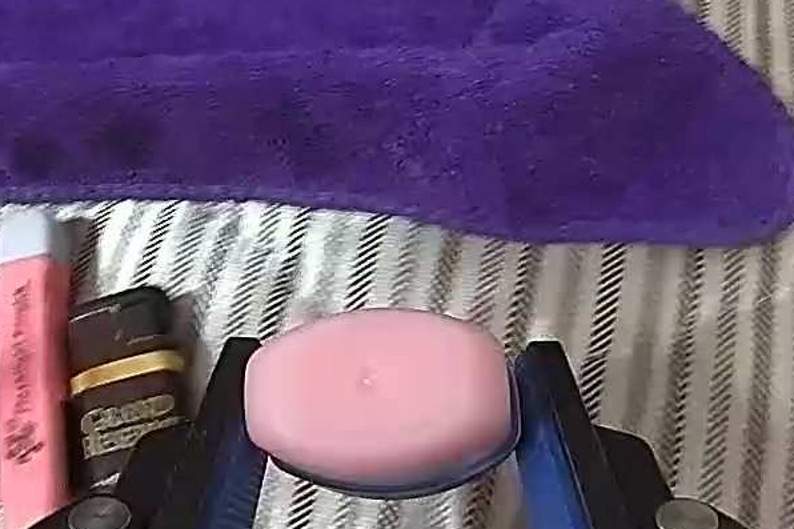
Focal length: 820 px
**Question:** Any idea how wide the pink oval soap is (inches)? Return JSON.
**Answer:** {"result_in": 1.3}

**Question:** Which one is deeper in the image, the bottle at x=32, y=284 or the pink oval soap? Return JSON.
**Answer:** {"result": "bottle"}

